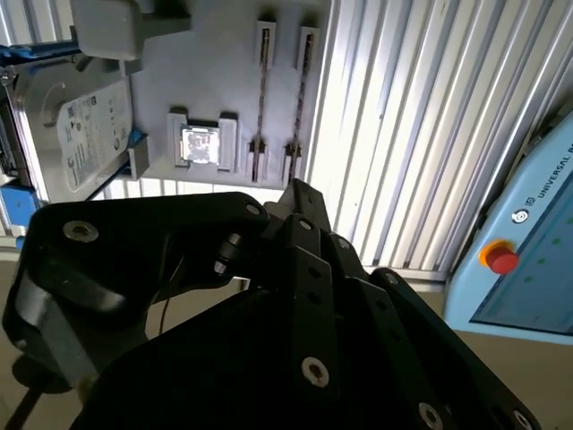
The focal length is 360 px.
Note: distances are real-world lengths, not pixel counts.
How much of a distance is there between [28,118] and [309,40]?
0.680ft

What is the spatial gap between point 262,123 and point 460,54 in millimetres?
191

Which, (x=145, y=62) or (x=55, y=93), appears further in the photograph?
(x=145, y=62)

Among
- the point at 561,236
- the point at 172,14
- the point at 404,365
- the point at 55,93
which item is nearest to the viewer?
the point at 404,365

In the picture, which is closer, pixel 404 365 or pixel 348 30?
pixel 404 365

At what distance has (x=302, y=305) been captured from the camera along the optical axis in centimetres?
7.7

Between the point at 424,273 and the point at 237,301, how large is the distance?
41.8cm

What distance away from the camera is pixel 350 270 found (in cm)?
11.0

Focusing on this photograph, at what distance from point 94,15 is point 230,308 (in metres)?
0.174

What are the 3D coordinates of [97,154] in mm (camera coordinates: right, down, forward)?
(-147, -46, 274)

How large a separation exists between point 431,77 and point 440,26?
4.3 cm

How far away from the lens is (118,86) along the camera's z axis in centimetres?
29.5

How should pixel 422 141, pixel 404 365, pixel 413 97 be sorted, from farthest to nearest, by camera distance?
pixel 422 141 > pixel 413 97 > pixel 404 365

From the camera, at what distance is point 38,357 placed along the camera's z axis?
0.249 ft

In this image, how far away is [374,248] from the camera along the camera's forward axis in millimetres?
431

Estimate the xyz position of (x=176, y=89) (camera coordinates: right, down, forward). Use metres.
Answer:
(-0.100, -0.115, 0.323)

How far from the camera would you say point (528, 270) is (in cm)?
41.0

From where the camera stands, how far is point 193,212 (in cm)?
9.8

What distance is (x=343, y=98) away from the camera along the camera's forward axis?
33.8cm

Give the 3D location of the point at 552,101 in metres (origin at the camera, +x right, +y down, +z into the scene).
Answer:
(0.260, -0.110, 0.341)

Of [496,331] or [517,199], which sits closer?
[517,199]

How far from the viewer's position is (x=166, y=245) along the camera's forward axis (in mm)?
85

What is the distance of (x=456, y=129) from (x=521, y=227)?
5.04 inches
